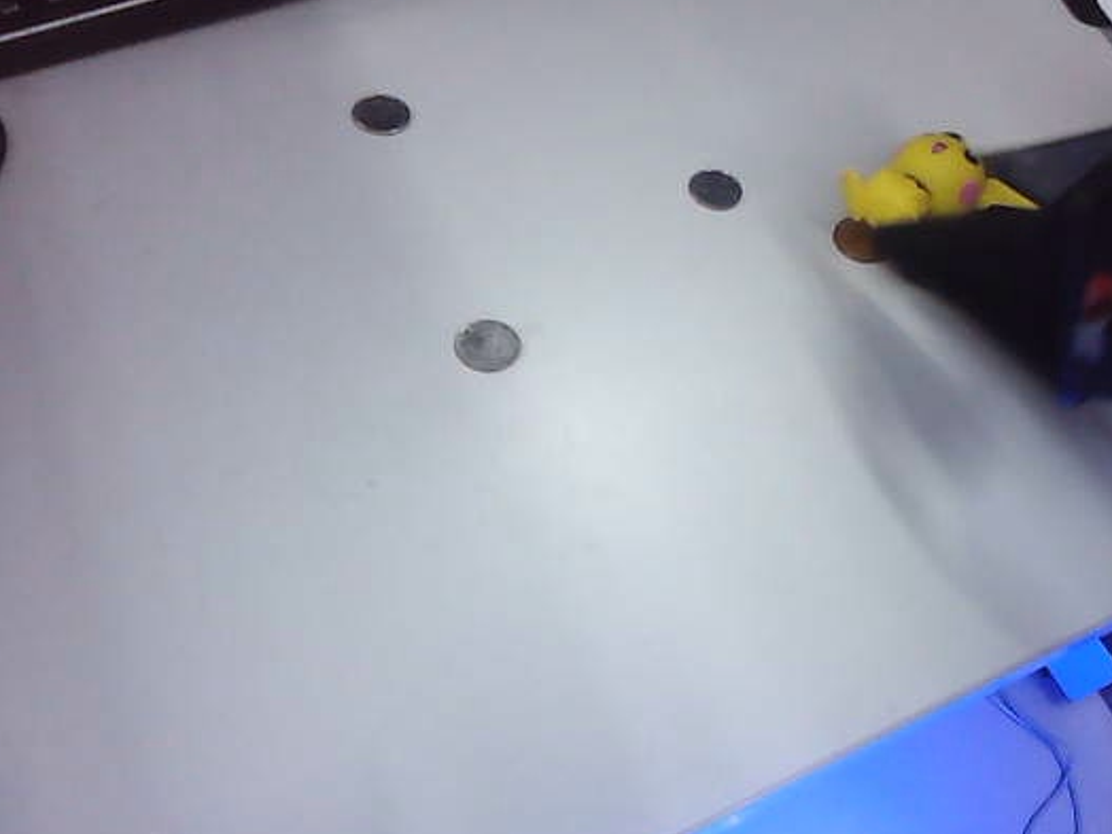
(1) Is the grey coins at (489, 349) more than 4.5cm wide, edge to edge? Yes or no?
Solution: no
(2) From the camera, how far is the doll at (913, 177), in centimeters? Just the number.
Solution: 31.8
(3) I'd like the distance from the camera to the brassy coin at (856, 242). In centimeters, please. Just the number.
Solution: 32.7
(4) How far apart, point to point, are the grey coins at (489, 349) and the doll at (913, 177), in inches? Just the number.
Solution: 5.9
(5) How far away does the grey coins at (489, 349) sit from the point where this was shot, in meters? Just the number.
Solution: 0.282
